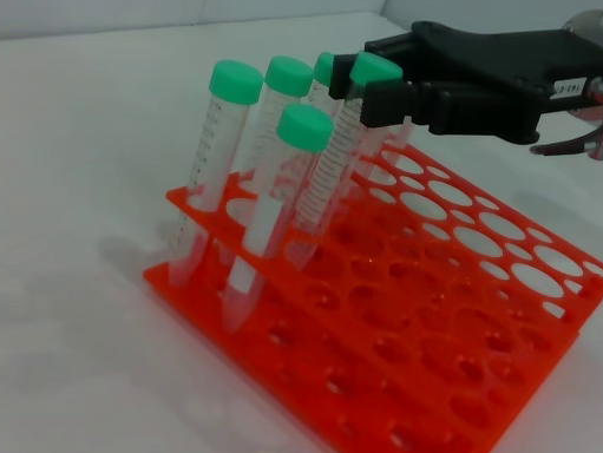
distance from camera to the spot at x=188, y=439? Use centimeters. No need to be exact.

29

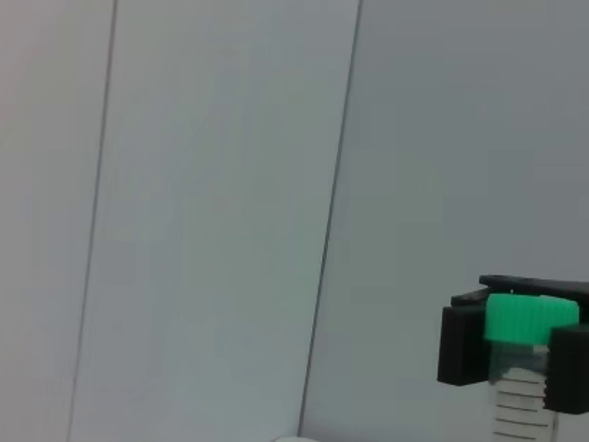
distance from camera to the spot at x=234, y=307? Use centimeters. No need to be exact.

73

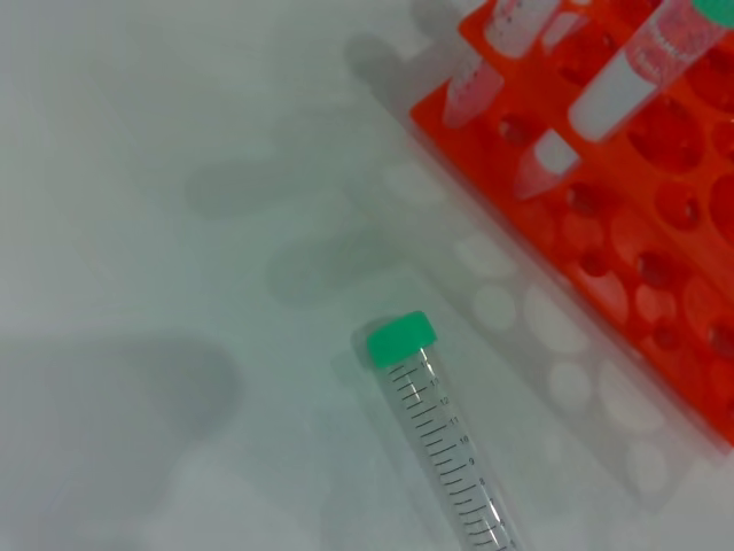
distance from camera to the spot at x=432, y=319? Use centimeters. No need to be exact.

24

